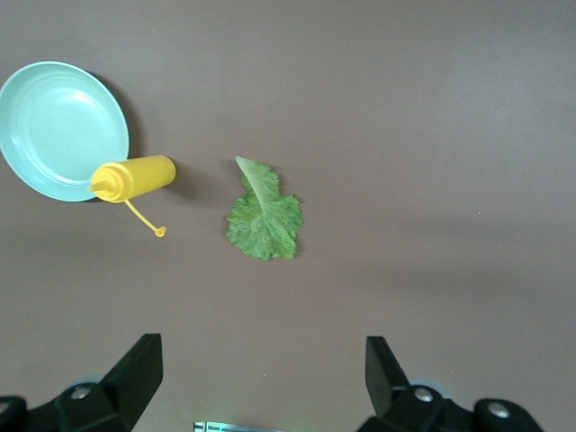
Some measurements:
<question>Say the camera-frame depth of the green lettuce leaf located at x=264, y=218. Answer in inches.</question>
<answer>20.6 inches.</answer>
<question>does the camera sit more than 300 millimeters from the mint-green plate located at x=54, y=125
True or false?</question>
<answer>True.</answer>
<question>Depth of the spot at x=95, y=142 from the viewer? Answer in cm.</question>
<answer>52.3 centimeters.</answer>
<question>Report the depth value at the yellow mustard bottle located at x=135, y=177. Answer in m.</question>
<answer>0.413 meters.</answer>
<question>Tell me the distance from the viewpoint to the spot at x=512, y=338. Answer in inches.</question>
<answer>22.6 inches.</answer>
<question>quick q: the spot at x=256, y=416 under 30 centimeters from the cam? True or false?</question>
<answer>False.</answer>
